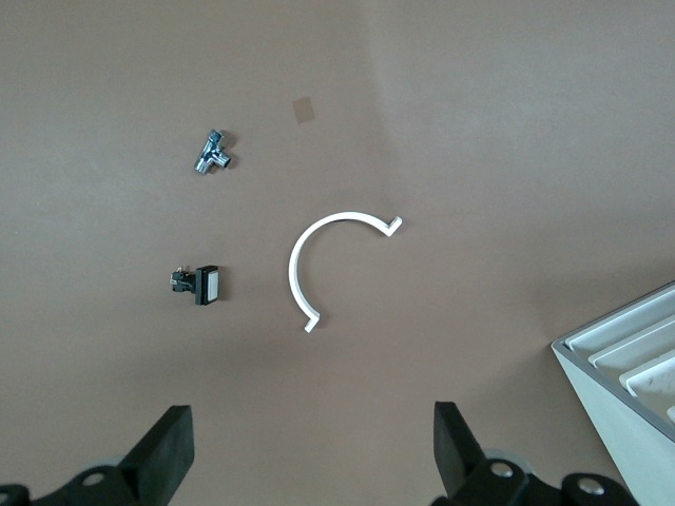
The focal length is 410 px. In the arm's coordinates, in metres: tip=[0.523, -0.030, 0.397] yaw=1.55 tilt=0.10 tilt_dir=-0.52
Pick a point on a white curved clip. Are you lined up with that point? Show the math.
White curved clip: at (357, 216)
Spot straight below the gripper: (346, 252)
Offset right in the picture ≈ 0.015 m
Offset up in the picture ≈ 0.049 m
Picture right, in the arm's axes = (cos(yaw), sin(yaw)) = (cos(1.55), sin(1.55)) = (0.021, 1.000)
Picture up, in the arm's axes = (-sin(yaw), cos(yaw)) = (-1.000, 0.021)
Move = offset right × picture right + offset up × picture up = 0.015 × (0.021, 1.000) + 0.049 × (-1.000, 0.021) = (-0.049, 0.016) m
Target = tip + move = (0.523, -0.030) + (-0.049, 0.016) = (0.474, -0.014) m
Length of the move = √((-0.049)² + 0.016²) = 0.052 m
Lined up (within 0.02 m)? 0.052 ≥ 0.02, so no
